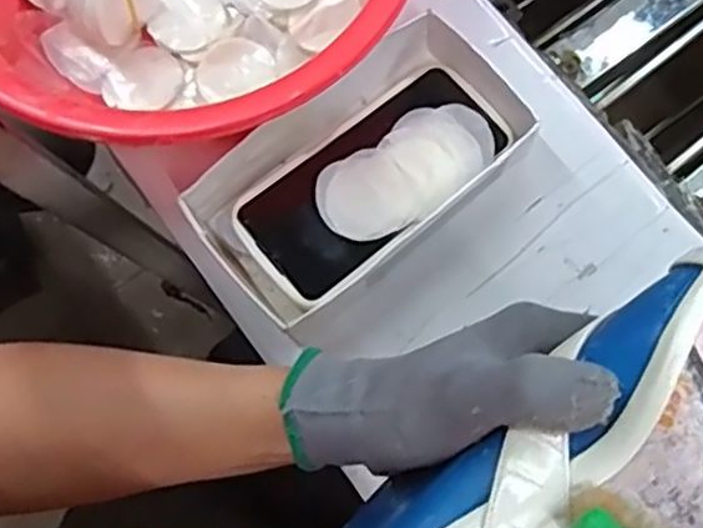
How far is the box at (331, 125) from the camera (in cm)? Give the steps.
Edges: (235, 271), (488, 63)
Actual span ≈ 19.7 cm
Apparent span = √((488 - 235)² + (271 - 63)²) = 328 px
Focal length ≈ 790 px
Distance = focal length · actual span / apparent span = 790 · 19.7 / 328 = 47.4 cm
